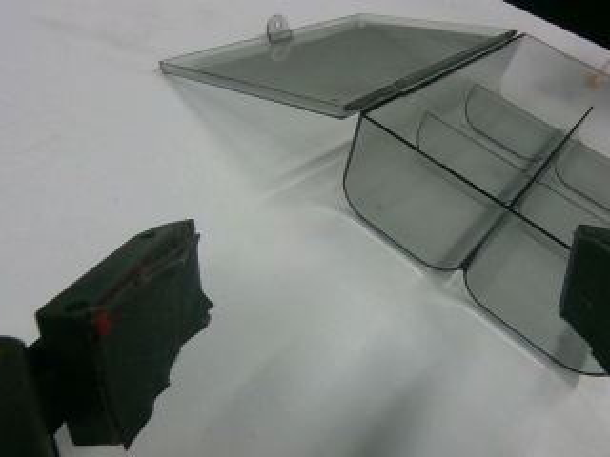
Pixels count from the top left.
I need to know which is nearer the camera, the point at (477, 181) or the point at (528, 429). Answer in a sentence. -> Pretty sure it's the point at (528, 429).
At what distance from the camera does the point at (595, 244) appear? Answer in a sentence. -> The camera is 71mm from the point at (595, 244).
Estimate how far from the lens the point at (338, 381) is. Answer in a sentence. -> The point at (338, 381) sits about 128mm away.
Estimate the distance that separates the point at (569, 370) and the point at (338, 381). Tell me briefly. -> Around 86mm.
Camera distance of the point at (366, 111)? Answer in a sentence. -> It's about 151mm away.
